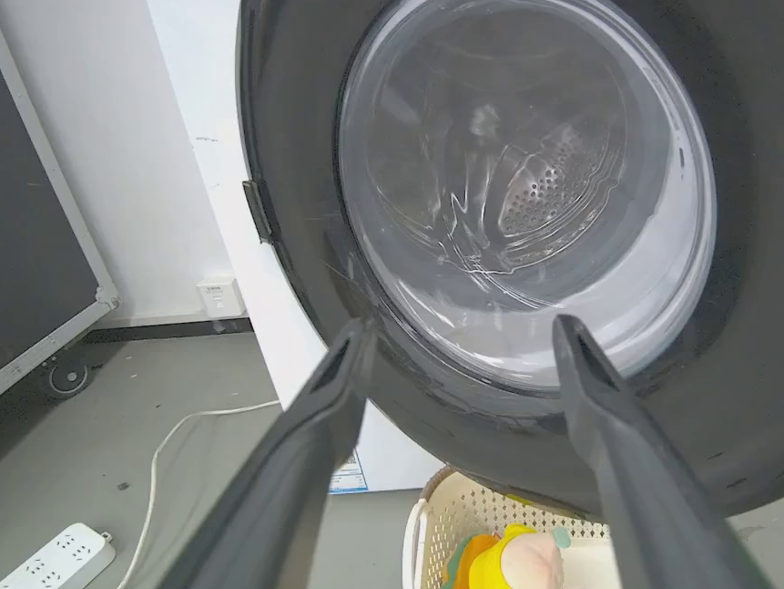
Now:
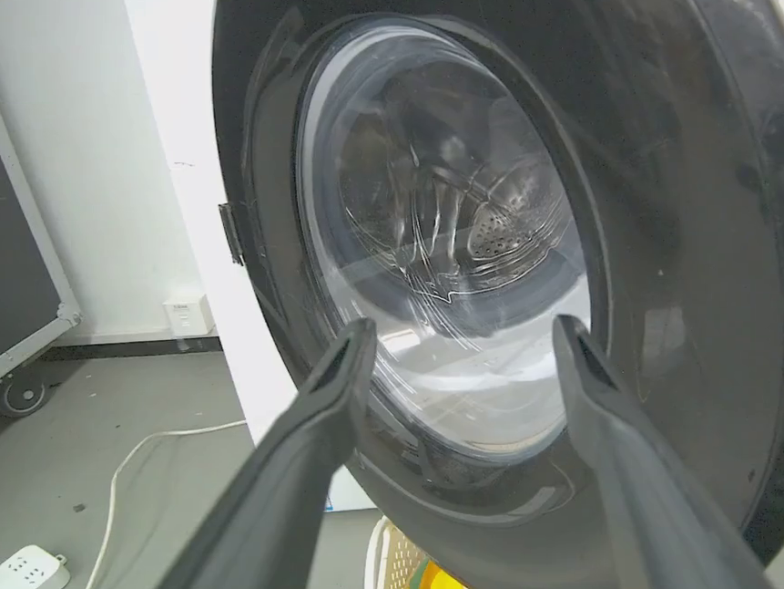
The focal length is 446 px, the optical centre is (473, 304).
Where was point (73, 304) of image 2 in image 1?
[110, 287]
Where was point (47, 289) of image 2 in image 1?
[84, 273]
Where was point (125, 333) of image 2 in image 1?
[162, 315]
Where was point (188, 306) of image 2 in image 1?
[221, 288]
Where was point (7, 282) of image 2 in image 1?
[46, 267]
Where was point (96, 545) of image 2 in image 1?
[139, 523]
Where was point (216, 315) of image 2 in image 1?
[245, 296]
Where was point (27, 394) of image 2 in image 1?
[71, 376]
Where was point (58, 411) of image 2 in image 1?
[101, 392]
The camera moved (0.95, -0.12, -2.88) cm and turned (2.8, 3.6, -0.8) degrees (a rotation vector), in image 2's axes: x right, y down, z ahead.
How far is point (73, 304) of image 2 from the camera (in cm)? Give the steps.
Same point in image 1: (110, 287)
Lens distortion: too large to triangulate
Estimated depth ≈ 102.3 cm
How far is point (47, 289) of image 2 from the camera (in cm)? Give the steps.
Same point in image 1: (84, 273)
Lens distortion: too large to triangulate
Estimated depth ≈ 96.4 cm
